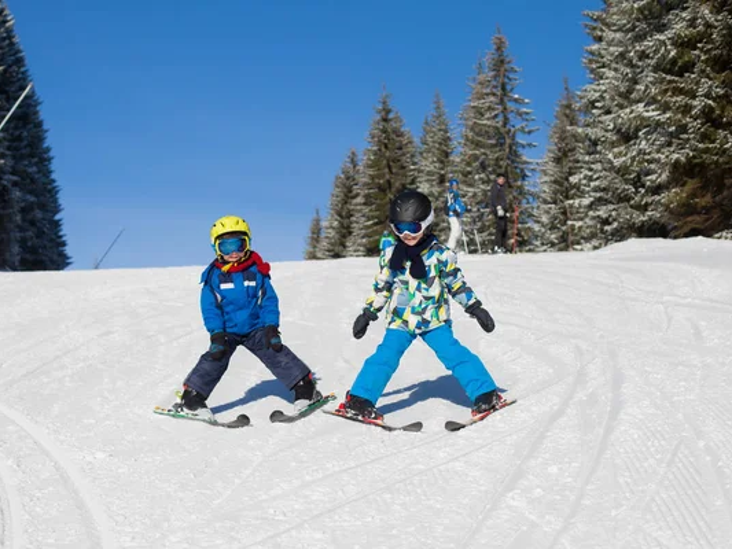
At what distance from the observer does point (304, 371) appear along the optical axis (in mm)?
5036

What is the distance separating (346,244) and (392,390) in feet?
152

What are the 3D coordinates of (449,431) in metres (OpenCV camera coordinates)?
(0.53, 1.00, 4.21)

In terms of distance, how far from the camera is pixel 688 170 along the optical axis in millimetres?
17023

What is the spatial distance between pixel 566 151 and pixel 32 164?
107 ft

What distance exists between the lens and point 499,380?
18.4 feet

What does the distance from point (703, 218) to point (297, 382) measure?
1541 cm

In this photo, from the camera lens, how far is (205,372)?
4.95m

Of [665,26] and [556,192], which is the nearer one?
[665,26]

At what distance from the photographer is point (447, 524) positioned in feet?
9.21

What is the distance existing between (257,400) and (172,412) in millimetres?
791

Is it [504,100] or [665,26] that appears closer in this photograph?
[665,26]

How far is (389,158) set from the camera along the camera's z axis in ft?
145

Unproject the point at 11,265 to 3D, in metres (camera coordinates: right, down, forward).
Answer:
(-15.93, -0.40, 29.78)

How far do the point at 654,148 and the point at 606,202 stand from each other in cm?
998

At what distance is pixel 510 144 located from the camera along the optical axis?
1395 inches

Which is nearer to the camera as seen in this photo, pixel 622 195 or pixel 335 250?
pixel 622 195

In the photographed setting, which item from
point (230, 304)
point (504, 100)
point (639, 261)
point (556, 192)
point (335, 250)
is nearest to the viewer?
point (230, 304)

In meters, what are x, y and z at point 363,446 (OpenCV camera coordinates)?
(-0.02, 1.04, 3.98)

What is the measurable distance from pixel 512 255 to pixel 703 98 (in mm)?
5772

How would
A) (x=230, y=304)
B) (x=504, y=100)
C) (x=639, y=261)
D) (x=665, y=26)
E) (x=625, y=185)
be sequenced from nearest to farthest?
(x=230, y=304) → (x=639, y=261) → (x=665, y=26) → (x=625, y=185) → (x=504, y=100)

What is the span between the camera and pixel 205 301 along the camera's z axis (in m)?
5.08

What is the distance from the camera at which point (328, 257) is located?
53.5 m
